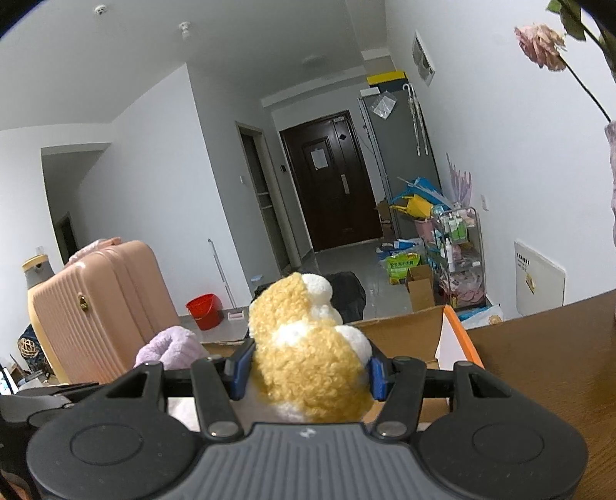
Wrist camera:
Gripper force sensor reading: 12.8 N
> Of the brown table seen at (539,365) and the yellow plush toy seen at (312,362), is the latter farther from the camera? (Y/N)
N.
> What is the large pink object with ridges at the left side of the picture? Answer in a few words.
A suitcase
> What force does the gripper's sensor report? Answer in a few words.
12.8 N
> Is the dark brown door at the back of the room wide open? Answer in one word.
No
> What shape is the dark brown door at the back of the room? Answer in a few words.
Rectangular
